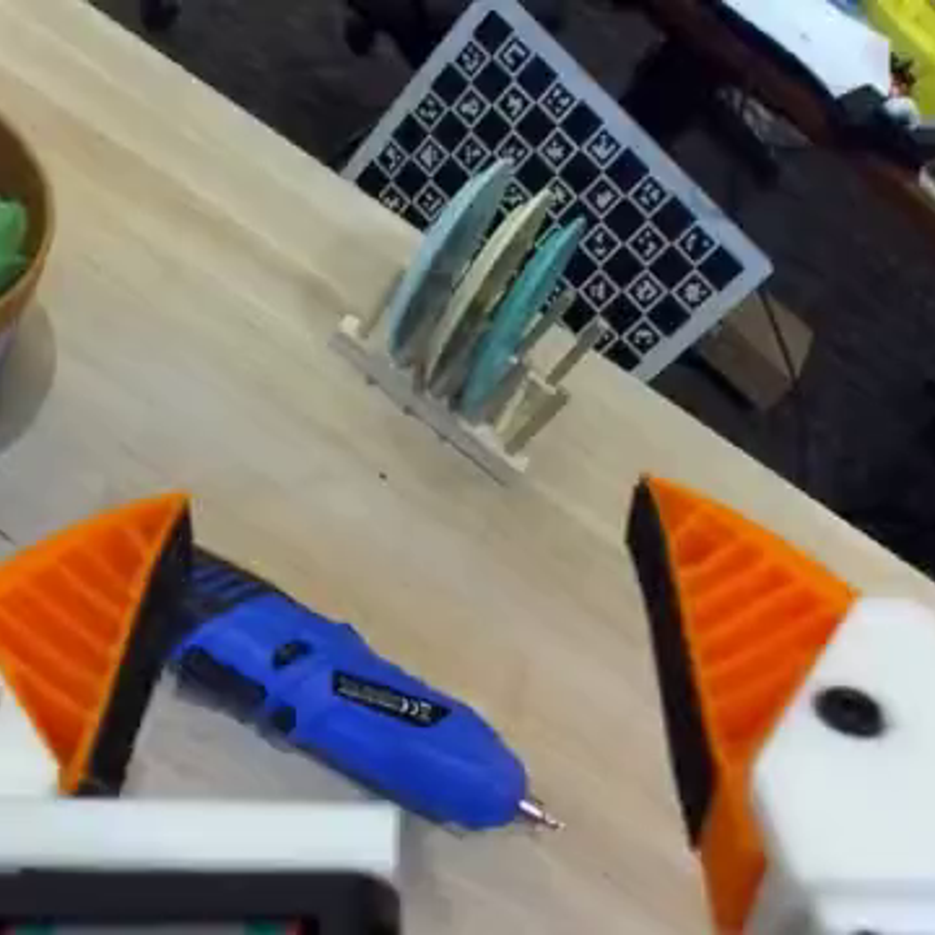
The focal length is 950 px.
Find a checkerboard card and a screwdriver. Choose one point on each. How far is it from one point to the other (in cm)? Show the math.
Checkerboard card: pixel (499, 102), depth ≈ 149.3 cm
Screwdriver: pixel (284, 663), depth ≈ 37.2 cm
Difference in the image plane ≈ 67.4 cm
Depth difference = 149.3 - 37.2 = 112.1 cm
Total distance = sqrt(difference in the image plane^2 + depth difference^2) = sqrt(67.4^2 + 112.1^2) = 130.8 cm
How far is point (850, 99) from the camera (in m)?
1.180
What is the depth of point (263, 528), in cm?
44.4
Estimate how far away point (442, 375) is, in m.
0.492
